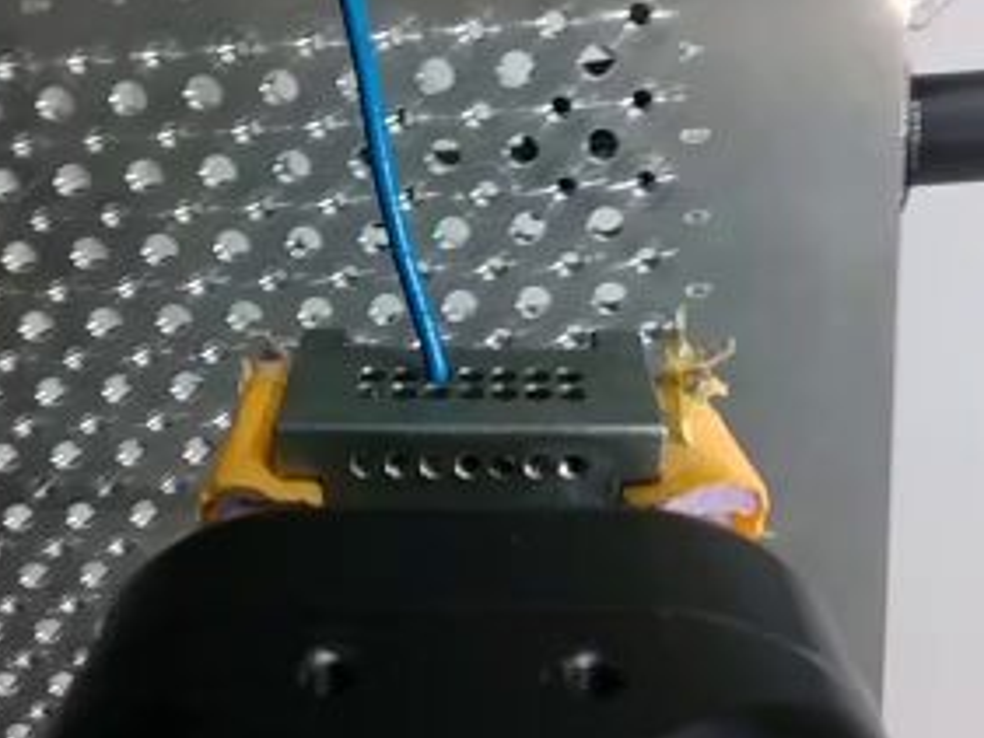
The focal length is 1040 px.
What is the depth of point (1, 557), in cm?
32.6
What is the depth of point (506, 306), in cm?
28.2
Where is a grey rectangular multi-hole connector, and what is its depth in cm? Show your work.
Position in the image: (537, 431)
Endpoints: (281, 419), (660, 419)
Span in pixels = 660 − 281 = 379 px
Physical span ≈ 4.2 cm
Distance = focal length × physical span / span in pixels = 1040 × 4.2 / 379 = 11.5 cm
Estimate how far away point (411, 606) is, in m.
0.077
